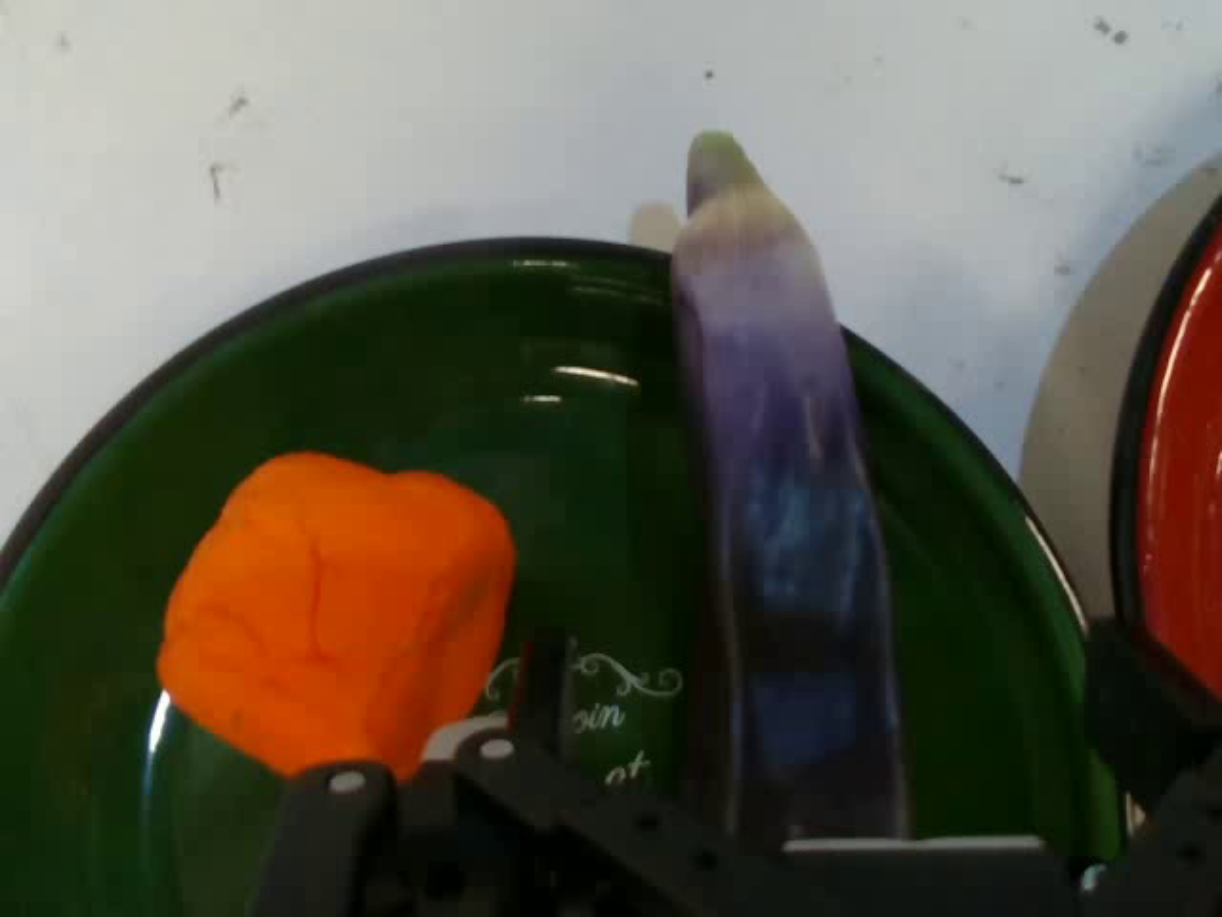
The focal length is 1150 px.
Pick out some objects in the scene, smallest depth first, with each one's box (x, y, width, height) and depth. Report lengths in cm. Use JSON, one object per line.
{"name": "orange clay block", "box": [158, 455, 358, 323], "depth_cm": 19.5}
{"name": "purple eggplant", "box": [672, 134, 235, 716], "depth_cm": 20.0}
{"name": "red plate", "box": [1113, 203, 109, 492], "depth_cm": 23.3}
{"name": "green plate", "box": [0, 241, 1121, 676], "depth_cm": 25.2}

